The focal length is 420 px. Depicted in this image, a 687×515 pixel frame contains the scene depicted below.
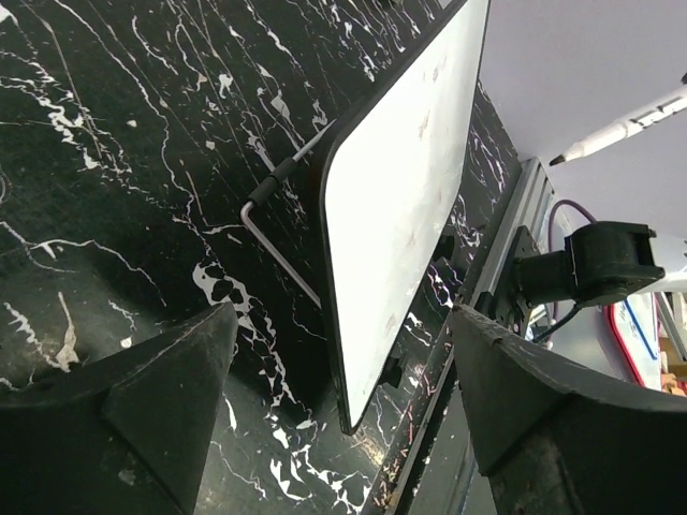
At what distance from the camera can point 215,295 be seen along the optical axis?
0.253 meters

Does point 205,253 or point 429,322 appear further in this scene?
point 429,322

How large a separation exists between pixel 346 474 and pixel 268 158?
0.232 meters

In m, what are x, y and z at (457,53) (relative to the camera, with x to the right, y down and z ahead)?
(0.072, -0.134, 0.266)

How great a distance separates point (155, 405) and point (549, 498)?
0.079 m

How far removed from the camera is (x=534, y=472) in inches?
3.13

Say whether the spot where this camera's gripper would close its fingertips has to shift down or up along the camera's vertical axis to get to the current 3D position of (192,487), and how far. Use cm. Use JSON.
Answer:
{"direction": "down", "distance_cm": 4.1}

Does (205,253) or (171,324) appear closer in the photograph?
(171,324)

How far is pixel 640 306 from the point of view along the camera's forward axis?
945 millimetres

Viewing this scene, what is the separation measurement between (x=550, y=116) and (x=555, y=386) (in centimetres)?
74.0

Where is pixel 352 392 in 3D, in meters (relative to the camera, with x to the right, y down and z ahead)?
(0.004, 0.076, 0.242)

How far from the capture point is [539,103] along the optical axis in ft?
2.267

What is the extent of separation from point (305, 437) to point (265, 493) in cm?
4.1

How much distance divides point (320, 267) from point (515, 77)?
0.668 metres

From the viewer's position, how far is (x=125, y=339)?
0.212m

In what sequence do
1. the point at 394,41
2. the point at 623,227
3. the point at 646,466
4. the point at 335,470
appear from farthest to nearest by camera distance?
the point at 394,41 > the point at 623,227 > the point at 335,470 > the point at 646,466

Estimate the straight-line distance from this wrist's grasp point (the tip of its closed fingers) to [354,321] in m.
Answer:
0.059

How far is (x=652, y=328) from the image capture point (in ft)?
3.222

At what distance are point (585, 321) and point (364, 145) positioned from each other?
2.326 ft

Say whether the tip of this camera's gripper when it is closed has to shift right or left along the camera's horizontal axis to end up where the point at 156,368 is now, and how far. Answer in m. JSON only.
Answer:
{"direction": "left", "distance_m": 0.038}

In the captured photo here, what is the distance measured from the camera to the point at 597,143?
19.1 cm

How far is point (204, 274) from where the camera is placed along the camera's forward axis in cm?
25.1

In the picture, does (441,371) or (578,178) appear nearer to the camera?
(441,371)

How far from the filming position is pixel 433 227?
35.3 cm

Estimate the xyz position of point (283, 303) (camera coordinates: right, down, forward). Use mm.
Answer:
(-42, 29, 288)

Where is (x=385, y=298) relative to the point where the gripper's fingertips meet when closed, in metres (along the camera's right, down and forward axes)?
(0.027, 0.004, 0.108)

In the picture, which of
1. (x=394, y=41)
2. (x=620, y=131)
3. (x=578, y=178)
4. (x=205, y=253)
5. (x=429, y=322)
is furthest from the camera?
(x=578, y=178)
